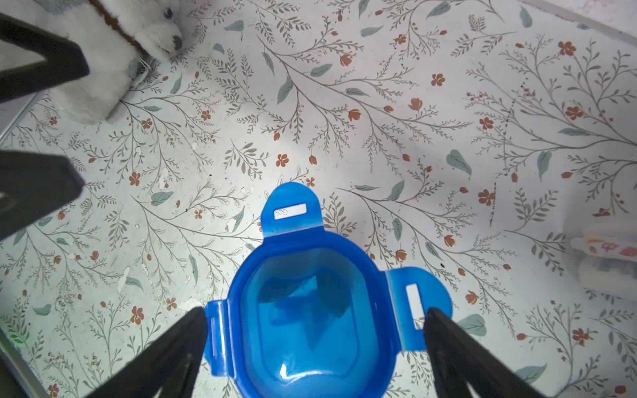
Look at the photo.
> Before grasping, in my camera's picture, do I need to go up or down to point straight at the lid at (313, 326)?
down
> By how much, and which way, is the lid off to the side of the gripper?
left by 0.2 cm
> what's the forward distance to the lid from the fingertips along the approach axis
1.5 cm
